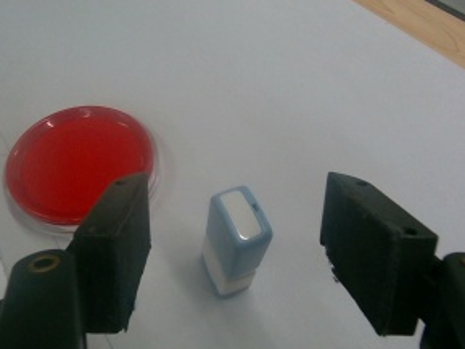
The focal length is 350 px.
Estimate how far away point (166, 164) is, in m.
0.201
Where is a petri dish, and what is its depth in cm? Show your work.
Position in the image: (89, 145)
Opposite edges: (10, 197), (146, 131)
Size in pixels = √((146 - 10)² + (197 - 131)²) = 151 px
Real size ≈ 7.6 cm
Depth = focal length · real size / size in pixels = 350 · 7.6 / 151 = 17.6 cm
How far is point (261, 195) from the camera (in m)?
0.192
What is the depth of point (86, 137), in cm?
19.4
